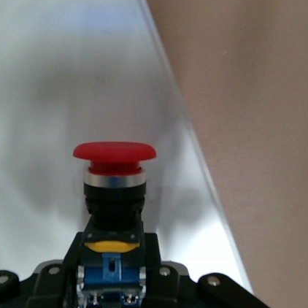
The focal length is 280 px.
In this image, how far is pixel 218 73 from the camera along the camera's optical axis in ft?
0.97

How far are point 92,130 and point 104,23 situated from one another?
6.7 cm

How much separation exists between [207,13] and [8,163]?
23.9cm

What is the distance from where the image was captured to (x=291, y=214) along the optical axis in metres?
0.31

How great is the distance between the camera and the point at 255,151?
30.3 cm

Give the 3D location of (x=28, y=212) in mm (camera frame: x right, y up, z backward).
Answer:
(-80, -38, -176)

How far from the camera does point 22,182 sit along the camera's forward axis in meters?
0.17

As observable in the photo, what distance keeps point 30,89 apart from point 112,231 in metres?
0.10

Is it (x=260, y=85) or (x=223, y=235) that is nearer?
(x=260, y=85)

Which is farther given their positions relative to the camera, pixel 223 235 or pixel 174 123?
pixel 223 235

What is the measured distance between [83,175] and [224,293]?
4.03 inches

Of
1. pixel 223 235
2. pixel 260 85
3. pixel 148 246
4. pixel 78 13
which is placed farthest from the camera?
pixel 223 235

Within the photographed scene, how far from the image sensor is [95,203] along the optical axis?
134 mm

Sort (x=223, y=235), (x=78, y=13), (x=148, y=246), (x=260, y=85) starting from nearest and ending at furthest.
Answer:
(x=148, y=246), (x=78, y=13), (x=260, y=85), (x=223, y=235)

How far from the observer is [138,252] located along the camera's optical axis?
0.13m

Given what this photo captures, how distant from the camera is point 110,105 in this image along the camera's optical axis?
0.17m

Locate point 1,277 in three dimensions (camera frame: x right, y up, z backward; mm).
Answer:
(-60, -48, -108)

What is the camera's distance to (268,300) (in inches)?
12.74

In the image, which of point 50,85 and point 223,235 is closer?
point 50,85

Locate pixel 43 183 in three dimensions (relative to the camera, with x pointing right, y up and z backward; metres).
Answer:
(-0.070, -0.019, -0.174)

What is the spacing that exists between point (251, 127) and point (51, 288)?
25.3 cm

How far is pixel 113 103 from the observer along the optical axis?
0.576 feet

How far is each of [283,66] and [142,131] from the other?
193 mm
